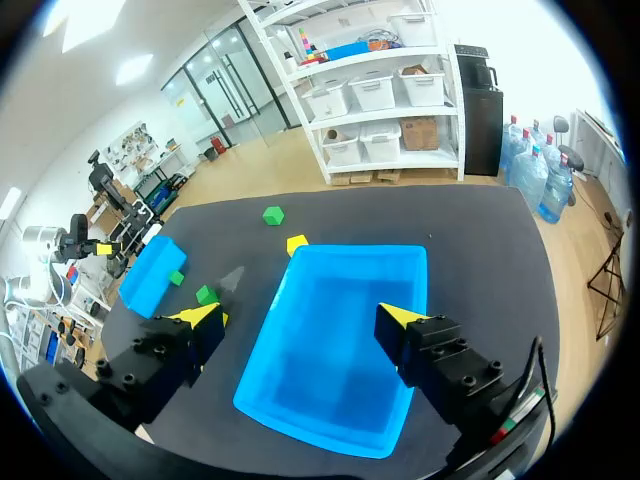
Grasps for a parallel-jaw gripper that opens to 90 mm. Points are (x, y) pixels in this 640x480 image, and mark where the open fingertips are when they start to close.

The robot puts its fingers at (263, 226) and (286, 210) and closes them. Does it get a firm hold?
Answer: Yes

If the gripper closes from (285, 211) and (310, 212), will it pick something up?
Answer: No

